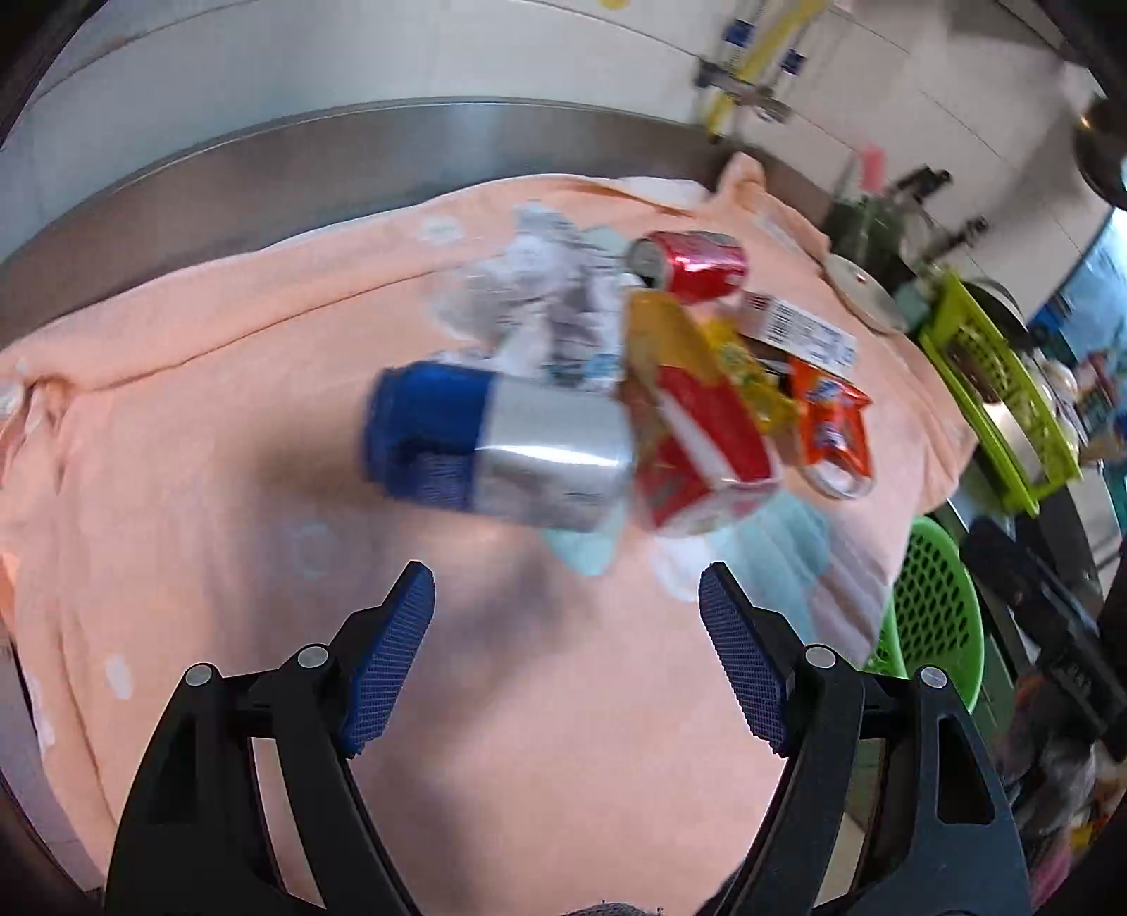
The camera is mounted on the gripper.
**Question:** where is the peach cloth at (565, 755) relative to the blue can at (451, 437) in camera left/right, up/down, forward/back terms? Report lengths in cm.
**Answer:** right: 4.4, down: 14.2 and back: 0.6

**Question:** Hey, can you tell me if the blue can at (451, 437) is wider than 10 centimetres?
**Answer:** no

